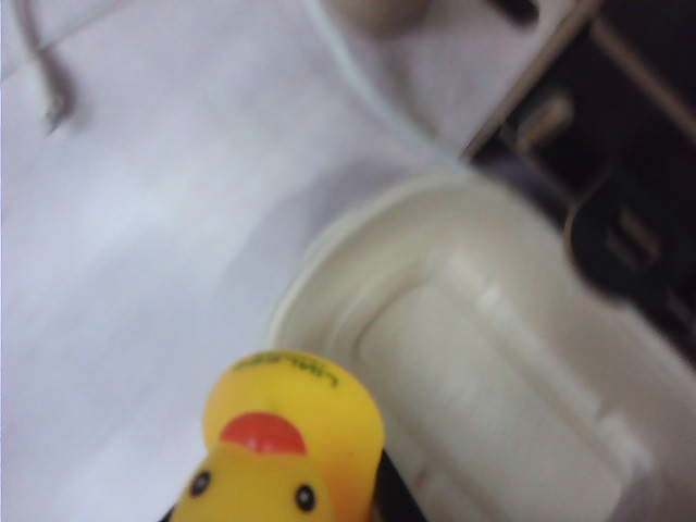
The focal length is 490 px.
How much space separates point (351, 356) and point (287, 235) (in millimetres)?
59

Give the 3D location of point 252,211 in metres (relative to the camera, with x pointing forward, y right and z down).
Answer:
(0.217, -0.044, -0.021)

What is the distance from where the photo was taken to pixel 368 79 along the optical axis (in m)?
0.223

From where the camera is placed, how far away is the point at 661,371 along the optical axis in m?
0.177

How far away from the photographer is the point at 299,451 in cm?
7.2

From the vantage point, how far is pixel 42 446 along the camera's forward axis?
20.4 centimetres

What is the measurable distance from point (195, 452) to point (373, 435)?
0.147 metres

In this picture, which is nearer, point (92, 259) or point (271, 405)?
point (271, 405)

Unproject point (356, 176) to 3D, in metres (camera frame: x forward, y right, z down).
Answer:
(0.219, 0.001, -0.037)

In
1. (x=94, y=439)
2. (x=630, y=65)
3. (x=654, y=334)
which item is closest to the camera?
(x=630, y=65)

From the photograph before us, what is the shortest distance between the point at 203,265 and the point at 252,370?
13.6cm

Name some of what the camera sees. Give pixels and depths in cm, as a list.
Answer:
- yellow rubber duck (288, 440): 7.3 cm

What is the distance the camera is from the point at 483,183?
171 mm

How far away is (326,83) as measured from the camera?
22.3 cm

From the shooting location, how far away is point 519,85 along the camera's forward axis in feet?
0.488

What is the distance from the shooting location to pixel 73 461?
0.668ft

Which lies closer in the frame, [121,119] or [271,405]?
[271,405]

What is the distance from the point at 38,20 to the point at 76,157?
0.218 ft
